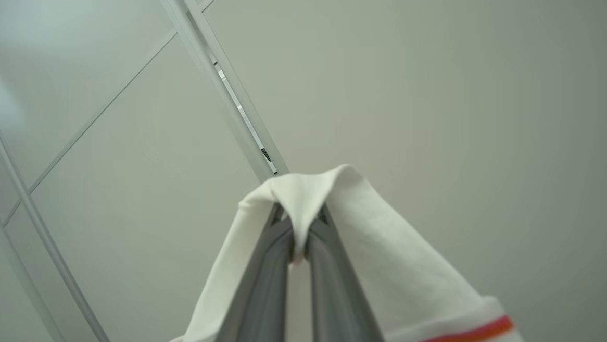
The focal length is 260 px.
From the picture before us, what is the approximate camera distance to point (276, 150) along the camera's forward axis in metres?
0.479

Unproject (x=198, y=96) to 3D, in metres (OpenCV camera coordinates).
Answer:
(-0.209, -0.148, 0.497)

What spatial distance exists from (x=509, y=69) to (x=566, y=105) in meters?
0.095

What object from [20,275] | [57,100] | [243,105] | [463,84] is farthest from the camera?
[20,275]

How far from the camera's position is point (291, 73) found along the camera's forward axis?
447 millimetres

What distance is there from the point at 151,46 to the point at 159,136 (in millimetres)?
188

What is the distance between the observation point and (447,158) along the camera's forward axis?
1.343ft

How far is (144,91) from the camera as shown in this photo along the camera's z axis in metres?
0.524

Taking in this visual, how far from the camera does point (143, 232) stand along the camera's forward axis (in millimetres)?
581

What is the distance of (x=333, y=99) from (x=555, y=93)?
0.320m

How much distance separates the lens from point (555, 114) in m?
0.372

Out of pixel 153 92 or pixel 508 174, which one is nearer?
pixel 508 174

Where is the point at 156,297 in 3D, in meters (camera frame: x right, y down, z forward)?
(-0.359, 0.311, 0.605)

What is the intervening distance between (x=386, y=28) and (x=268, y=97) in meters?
0.224

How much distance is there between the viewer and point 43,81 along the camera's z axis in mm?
587

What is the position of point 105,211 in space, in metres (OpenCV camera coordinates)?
(-0.488, 0.100, 0.601)

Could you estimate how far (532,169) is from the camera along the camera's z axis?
386mm

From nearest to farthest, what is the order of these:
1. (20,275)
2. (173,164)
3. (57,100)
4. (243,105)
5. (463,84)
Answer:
(463,84) < (243,105) < (173,164) < (57,100) < (20,275)

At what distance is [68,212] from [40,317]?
0.432m

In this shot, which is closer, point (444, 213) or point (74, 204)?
point (444, 213)

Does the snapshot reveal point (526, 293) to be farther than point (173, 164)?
No

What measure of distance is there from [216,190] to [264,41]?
0.300 meters

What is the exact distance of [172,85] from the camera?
0.504 meters
